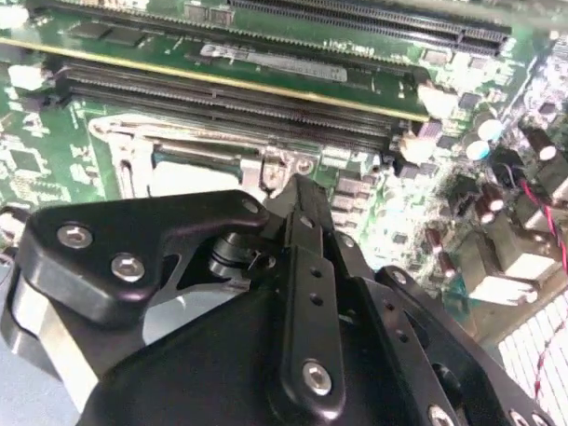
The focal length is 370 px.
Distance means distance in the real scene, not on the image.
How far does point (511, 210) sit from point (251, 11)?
5.68 inches

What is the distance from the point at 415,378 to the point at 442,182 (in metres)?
0.12

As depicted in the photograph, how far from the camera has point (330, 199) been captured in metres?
0.18

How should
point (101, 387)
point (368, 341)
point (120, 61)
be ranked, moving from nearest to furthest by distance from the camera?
point (101, 387)
point (368, 341)
point (120, 61)

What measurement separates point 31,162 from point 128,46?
11.2 centimetres

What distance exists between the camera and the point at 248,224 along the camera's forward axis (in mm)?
109

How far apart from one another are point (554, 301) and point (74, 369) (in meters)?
0.18

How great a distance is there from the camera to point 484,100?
0.14m

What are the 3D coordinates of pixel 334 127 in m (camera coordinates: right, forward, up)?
(0.021, 0.155, 0.036)

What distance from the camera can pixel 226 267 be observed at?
0.348 feet

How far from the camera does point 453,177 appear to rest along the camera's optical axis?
167mm

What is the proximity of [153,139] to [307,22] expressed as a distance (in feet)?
0.27

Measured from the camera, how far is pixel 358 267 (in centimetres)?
11.4

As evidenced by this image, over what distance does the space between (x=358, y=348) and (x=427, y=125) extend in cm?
8.4

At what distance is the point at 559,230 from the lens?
0.16 meters

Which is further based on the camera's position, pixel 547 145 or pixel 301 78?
pixel 547 145

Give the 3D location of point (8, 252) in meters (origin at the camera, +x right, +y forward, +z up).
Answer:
(-0.184, 0.241, -0.026)

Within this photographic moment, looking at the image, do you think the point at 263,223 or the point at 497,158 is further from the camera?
the point at 497,158

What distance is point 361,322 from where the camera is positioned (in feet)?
0.30

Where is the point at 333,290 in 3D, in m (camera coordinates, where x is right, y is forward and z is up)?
(0.012, 0.088, -0.018)

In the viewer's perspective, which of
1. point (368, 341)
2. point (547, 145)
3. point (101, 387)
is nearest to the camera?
point (101, 387)

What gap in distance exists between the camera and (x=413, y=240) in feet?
0.65

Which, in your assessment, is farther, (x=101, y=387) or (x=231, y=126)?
(x=231, y=126)
